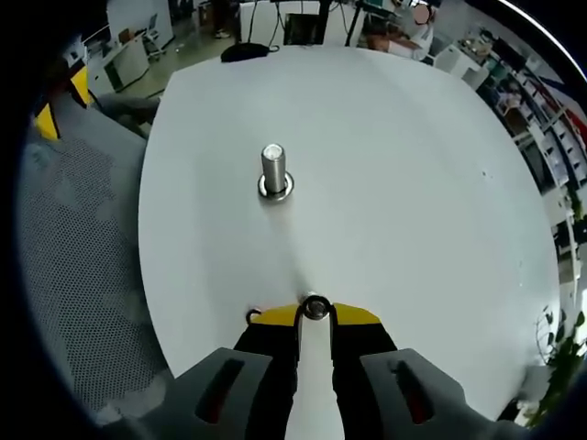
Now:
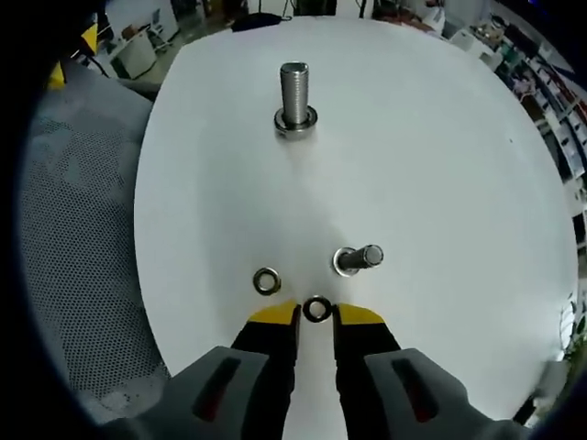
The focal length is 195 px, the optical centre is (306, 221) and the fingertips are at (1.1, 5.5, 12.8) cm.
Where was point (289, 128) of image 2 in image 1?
[270, 195]
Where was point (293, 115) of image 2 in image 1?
[272, 186]
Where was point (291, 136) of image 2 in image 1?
[272, 201]
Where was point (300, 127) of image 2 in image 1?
[279, 195]
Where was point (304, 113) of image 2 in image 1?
[282, 183]
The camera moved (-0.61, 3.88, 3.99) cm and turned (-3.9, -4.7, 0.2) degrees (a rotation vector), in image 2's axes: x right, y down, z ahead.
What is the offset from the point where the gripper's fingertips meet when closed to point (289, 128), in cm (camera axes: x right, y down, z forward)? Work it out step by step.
In image 1: (270, 195)
Lens distortion: too large to triangulate
Depth ≈ 14.6 cm
Right of the camera ≈ -1.4 cm
Down from the camera ≈ -7.6 cm
From the fingertips = (right, down, depth) − fingertips = (-1.4, -7.6, 14.6) − (1.1, 5.5, 12.8) = (-2.5, -13.1, 1.8) cm
If I closed now, would that point be between the fingertips? no
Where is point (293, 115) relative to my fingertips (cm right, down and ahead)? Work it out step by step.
In image 1: (272, 186)
Lens distortion: too large to triangulate
Depth ≈ 13.7 cm
Right of the camera ≈ -1.1 cm
Down from the camera ≈ -8.3 cm
From the fingertips = (right, down, depth) − fingertips = (-1.1, -8.3, 13.7) − (1.1, 5.5, 12.8) = (-2.2, -13.8, 0.9) cm
If I closed now, would that point be between the fingertips? no
